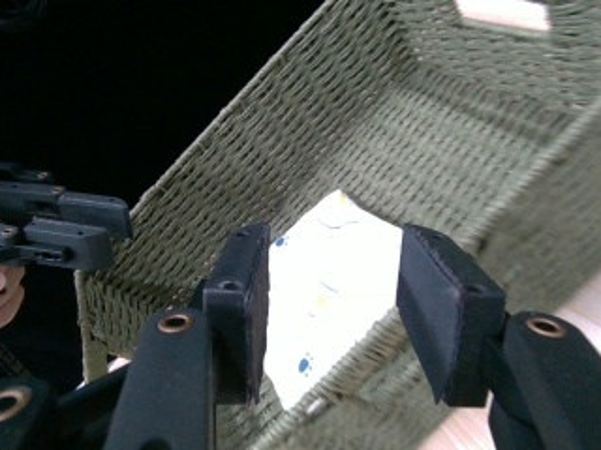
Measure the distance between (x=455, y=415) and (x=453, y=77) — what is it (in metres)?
0.291

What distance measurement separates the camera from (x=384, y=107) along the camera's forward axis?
419 millimetres

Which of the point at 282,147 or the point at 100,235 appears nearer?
the point at 100,235

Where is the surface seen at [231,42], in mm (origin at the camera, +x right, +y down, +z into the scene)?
(-156, -416, 922)

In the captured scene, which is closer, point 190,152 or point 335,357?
point 335,357

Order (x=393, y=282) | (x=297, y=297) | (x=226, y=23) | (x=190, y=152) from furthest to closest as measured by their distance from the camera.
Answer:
(x=226, y=23) > (x=190, y=152) > (x=297, y=297) > (x=393, y=282)

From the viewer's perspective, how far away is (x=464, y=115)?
0.353 meters

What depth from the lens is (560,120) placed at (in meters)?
0.299

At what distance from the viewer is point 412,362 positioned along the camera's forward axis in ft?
0.638

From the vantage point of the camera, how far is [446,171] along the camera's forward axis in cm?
33.5

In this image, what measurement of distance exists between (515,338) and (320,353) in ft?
0.805

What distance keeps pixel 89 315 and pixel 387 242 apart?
0.244 m

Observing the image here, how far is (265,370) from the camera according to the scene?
32.3 centimetres

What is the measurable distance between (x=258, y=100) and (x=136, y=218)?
0.501 ft

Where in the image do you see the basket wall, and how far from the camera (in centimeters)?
[205, 188], 38.3 centimeters

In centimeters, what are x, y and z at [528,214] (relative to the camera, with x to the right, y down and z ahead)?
(9.8, -0.4, 17.7)

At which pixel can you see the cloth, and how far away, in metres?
(333, 282), 0.321 metres

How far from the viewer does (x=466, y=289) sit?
0.072 m

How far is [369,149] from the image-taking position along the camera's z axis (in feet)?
1.315
